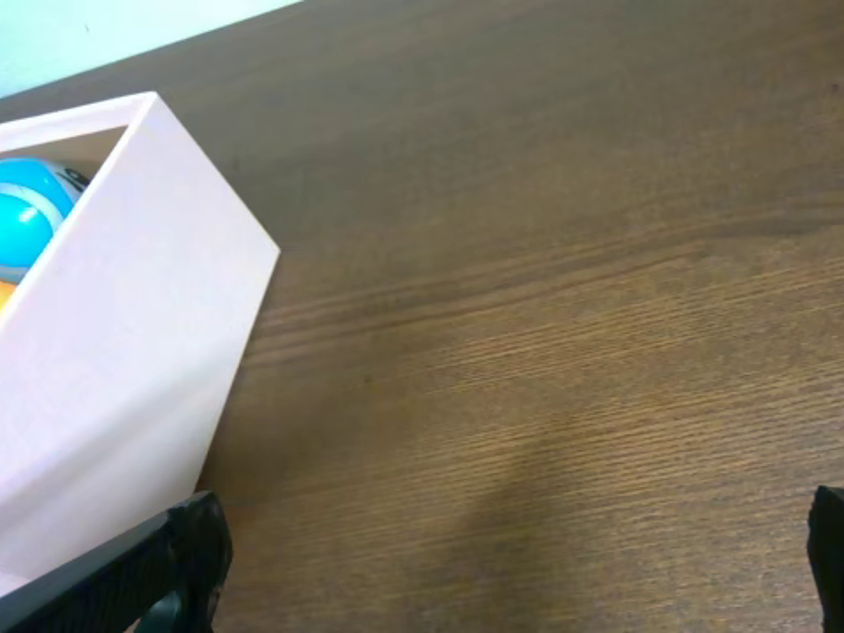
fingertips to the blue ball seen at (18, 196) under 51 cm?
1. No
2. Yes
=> 2
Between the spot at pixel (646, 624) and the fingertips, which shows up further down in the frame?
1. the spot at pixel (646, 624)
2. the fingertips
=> 1
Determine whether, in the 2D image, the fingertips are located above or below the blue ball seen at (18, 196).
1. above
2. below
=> 2
